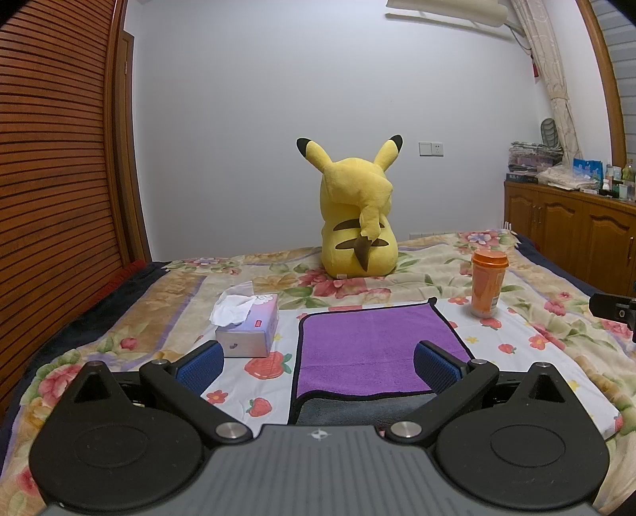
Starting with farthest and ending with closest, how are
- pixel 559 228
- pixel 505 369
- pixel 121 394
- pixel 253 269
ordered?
pixel 559 228
pixel 253 269
pixel 505 369
pixel 121 394

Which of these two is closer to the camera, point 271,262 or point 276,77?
point 271,262

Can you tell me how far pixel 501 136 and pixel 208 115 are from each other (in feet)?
6.51

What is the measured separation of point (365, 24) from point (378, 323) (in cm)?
192.2

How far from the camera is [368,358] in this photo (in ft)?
1.54

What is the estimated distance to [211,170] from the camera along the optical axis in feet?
5.57

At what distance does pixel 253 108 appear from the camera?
1.58 m

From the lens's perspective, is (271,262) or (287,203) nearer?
(271,262)

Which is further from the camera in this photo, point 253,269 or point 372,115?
point 372,115

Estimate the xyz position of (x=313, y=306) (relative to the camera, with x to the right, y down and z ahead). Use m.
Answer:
(-0.019, 0.078, 0.727)

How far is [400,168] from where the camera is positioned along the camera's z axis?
5.735ft

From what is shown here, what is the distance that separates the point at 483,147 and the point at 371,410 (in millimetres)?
1998

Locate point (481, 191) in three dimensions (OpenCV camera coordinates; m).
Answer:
(1.118, -0.584, 1.794)

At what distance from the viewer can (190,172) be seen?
5.553ft

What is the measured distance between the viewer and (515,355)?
41.7 centimetres

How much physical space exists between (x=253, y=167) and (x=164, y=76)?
959 mm

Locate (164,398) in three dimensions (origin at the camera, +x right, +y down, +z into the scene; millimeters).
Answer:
(-45, 36, 71)

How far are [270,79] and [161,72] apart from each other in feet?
2.58

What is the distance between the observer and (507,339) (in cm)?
46.8

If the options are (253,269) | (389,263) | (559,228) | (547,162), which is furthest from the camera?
(547,162)

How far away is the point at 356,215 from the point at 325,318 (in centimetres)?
35.7

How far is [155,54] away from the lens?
4.502ft

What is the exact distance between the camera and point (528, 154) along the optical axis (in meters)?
1.44
